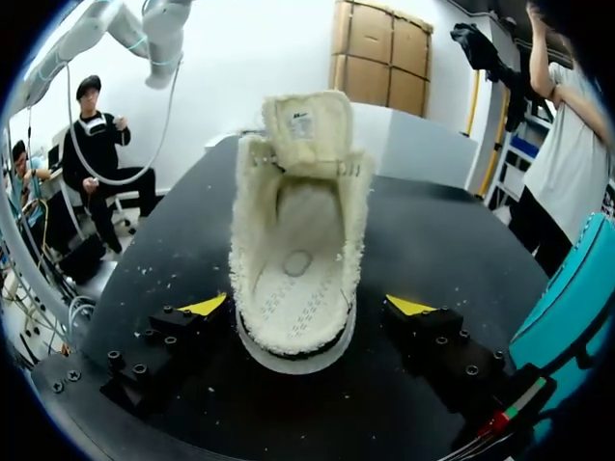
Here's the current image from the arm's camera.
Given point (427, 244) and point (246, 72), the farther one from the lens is point (246, 72).
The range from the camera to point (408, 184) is 38 cm.
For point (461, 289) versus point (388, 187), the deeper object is point (388, 187).
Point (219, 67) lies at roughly 104 cm from the camera.
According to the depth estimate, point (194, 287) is 14 cm from the camera.
